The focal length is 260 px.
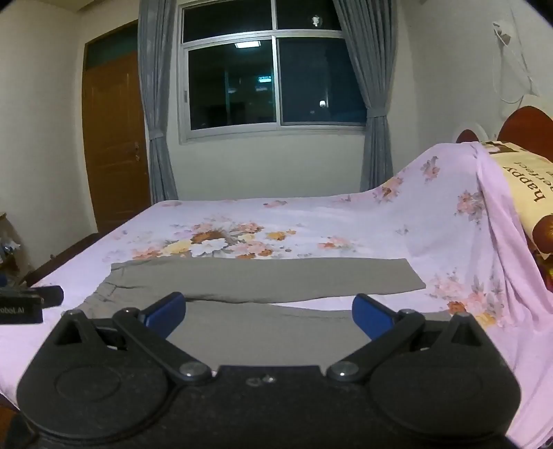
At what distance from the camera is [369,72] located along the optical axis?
170.6 centimetres

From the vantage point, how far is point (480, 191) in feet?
1.66

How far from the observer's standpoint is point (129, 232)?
1.06 meters

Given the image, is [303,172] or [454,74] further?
[303,172]

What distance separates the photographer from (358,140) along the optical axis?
79.13 inches

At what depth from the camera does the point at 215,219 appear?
3.873 feet

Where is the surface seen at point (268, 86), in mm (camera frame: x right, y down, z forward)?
(-31, -1287, 1972)

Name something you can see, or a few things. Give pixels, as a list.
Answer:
- printed pillow (525, 187)
- wooden headboard (529, 124)

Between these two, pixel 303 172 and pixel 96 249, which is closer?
pixel 96 249

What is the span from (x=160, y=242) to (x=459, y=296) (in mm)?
1002

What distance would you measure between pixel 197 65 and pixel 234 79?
39.1cm

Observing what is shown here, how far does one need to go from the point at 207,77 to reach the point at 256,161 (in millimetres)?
935

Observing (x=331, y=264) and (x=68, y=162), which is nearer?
(x=331, y=264)

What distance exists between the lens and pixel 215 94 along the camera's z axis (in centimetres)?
202.2

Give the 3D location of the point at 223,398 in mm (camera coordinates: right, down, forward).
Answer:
(-10, 35, 46)

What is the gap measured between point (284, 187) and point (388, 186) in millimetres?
1199

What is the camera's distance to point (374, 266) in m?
0.68

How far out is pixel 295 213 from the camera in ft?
3.91
